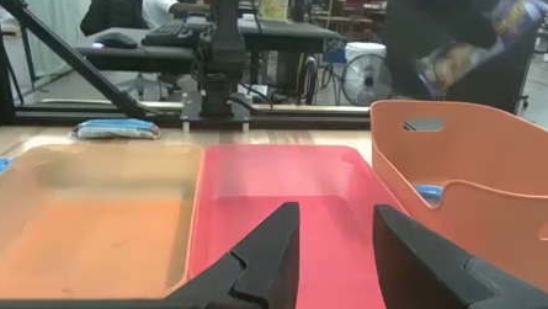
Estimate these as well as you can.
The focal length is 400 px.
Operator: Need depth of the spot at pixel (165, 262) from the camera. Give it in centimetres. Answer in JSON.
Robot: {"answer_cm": 37.6}
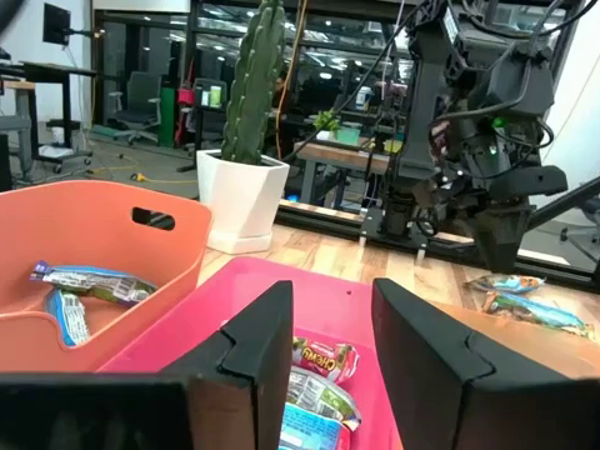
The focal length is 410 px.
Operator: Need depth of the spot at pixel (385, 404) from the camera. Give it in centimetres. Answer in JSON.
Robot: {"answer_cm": 34.9}
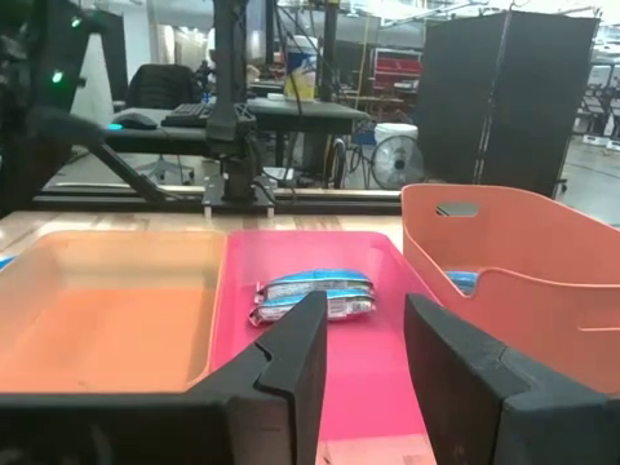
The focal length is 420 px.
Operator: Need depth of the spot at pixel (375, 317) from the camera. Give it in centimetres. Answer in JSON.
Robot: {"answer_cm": 44.7}
